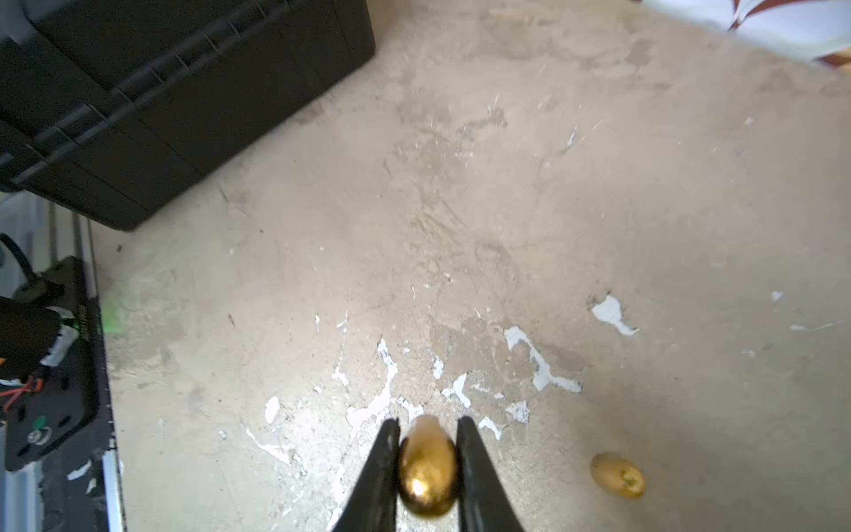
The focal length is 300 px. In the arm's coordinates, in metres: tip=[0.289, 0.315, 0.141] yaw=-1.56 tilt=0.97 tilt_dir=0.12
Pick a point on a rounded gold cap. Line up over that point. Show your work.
Rounded gold cap: pixel (427, 470)
Going straight down, the gripper lands at: (425, 435)
Error right in the image ≈ 0.003 m
Error up in the image ≈ -0.007 m
Image right, in the arm's axes = (cos(yaw), sin(yaw)) = (cos(-1.56), sin(-1.56)) = (0.011, -1.000)
Image up, in the arm's axes = (-sin(yaw), cos(yaw)) = (1.000, 0.011)
Move = error right · image right + error up · image up = 0.003 · (0.011, -1.000) + (-0.007) · (1.000, 0.011) = (-0.007, -0.003) m
Goal = tip + move = (0.289, 0.315) + (-0.007, -0.003) = (0.282, 0.312) m
Length of the move = √((-0.007)² + (-0.003)²) = 0.008 m
Already lined up (within 0.02 m)? 0.008 < 0.02, so yes
